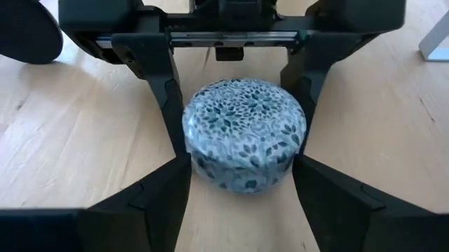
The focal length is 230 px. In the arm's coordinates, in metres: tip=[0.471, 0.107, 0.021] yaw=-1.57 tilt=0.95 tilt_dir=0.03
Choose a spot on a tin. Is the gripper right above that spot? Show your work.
Tin: at (244, 133)
Spot straight below the gripper: (245, 162)
Gap right in the picture ≈ 0.000 m
Gap up in the picture ≈ 0.009 m
Picture right, in the arm's axes = (cos(yaw), sin(yaw)) = (cos(-1.57), sin(-1.57)) = (0.001, -1.000)
Picture up, in the arm's axes = (-sin(yaw), cos(yaw)) = (1.000, 0.001)
Move = gap right × picture right + gap up × picture up = 0.000 × (0.001, -1.000) + 0.009 × (1.000, 0.001) = (0.009, 0.000) m
New position = tip + move = (0.471, 0.107) + (0.009, 0.000) = (0.480, 0.107) m
Distance to move = √(0.009² + 0.000²) = 0.009 m
Lined up (within 0.02 m)? 0.009 < 0.02, so yes
